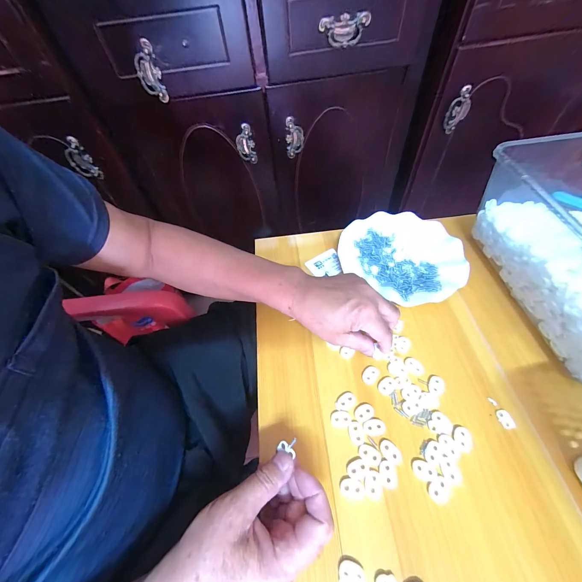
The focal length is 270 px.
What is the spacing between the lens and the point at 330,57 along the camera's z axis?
0.503m

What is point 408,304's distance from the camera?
1.203ft

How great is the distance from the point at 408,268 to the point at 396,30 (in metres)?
0.437

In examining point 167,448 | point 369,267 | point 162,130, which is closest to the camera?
point 167,448

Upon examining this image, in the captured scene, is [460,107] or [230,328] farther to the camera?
[460,107]

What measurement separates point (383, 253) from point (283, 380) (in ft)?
0.850

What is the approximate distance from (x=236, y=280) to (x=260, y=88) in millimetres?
445

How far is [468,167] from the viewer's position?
669 mm

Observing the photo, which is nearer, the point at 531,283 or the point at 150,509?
the point at 150,509

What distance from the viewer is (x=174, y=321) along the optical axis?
0.472 metres

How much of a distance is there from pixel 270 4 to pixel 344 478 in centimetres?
68.7

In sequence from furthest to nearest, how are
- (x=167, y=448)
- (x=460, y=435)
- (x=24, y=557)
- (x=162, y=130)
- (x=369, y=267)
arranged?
(x=162, y=130), (x=369, y=267), (x=167, y=448), (x=460, y=435), (x=24, y=557)

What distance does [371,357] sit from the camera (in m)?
0.342

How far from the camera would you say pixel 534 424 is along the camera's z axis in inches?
11.49

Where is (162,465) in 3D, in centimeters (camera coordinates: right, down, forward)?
(-15.0, 20.3, 31.2)

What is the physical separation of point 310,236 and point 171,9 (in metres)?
0.423

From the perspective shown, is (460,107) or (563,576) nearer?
(563,576)

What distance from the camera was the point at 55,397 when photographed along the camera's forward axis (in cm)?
21.6

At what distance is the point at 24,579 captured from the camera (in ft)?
0.668

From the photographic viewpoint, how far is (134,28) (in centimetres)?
43.4

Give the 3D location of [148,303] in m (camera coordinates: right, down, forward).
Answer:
(-0.231, 0.020, 0.432)

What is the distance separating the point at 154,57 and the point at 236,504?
0.658 metres

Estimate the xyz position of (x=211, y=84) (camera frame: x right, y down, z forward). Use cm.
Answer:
(-15.5, -40.0, 51.9)
